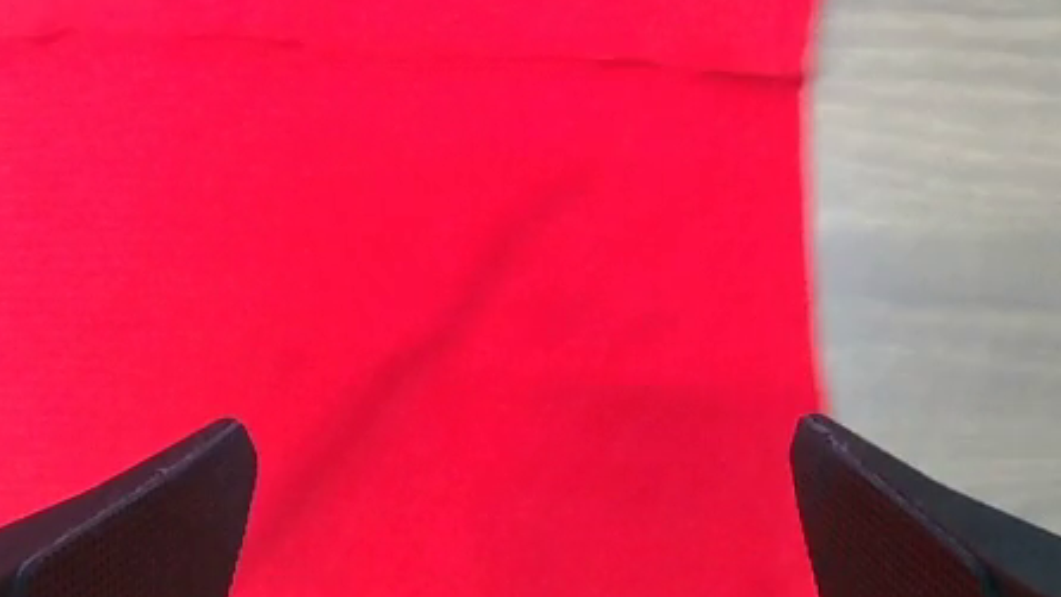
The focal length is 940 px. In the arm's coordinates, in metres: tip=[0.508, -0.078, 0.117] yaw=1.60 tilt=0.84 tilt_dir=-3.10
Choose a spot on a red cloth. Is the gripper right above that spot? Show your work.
Red cloth: pixel (327, 93)
Where the gripper would land: (536, 373)
Error right in the image: about -0.056 m
Error up in the image: about 0.077 m
Image right, in the arm's axes = (cos(yaw), sin(yaw)) = (cos(1.60), sin(1.60)) = (-0.029, 1.000)
Image up, in the arm's axes = (-sin(yaw), cos(yaw)) = (-1.000, -0.029)
Move = error right * image right + error up * image up = -0.056 * (-0.029, 1.000) + 0.077 * (-1.000, -0.029) = (-0.075, -0.058) m
New position = tip + move = (0.508, -0.078) + (-0.075, -0.058) = (0.433, -0.136) m
Length of the move = sqrt((-0.075)^2 + (-0.058)^2) = 0.095 m
Lined up (within 0.02 m)? 0.095 >= 0.02, so no
